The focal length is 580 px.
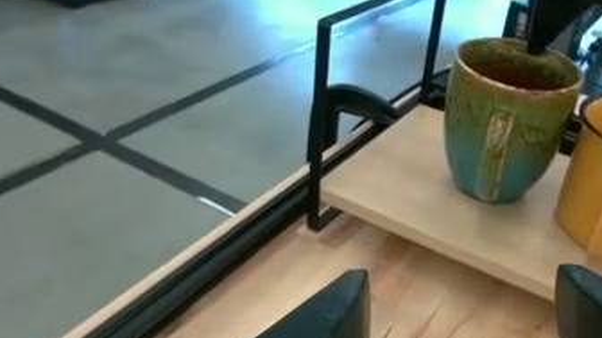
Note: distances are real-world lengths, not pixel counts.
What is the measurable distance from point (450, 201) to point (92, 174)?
1.68 metres

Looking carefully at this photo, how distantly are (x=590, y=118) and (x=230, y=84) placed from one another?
7.214 ft

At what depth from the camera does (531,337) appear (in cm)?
39.8

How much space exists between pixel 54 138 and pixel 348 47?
4.761ft

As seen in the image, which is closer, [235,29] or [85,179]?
[85,179]

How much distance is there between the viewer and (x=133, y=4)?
3.21 metres

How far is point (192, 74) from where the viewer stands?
8.503 ft

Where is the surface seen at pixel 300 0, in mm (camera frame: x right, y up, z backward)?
(11, 988, -3510)

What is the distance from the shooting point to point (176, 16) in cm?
312.5

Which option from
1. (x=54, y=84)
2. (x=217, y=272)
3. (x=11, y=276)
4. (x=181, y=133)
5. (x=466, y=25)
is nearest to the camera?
(x=217, y=272)

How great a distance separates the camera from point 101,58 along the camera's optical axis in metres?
2.66

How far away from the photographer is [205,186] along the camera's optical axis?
193.3cm

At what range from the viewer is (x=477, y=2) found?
3.65 meters

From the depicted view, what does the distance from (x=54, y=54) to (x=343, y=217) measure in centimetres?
244.4

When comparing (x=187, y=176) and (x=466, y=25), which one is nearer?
(x=187, y=176)

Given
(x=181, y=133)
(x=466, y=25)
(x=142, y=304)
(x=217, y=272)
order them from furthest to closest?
(x=466, y=25), (x=181, y=133), (x=217, y=272), (x=142, y=304)

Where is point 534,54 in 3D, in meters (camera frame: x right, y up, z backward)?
(0.184, 0.091, -0.438)

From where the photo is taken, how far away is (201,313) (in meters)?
0.41

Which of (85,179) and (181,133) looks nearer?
(85,179)

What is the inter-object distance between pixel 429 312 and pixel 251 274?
5.34 inches

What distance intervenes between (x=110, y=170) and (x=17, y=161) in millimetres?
278

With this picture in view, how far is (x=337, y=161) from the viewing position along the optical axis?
55.1cm

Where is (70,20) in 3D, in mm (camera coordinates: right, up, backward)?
(-1057, 696, -2990)
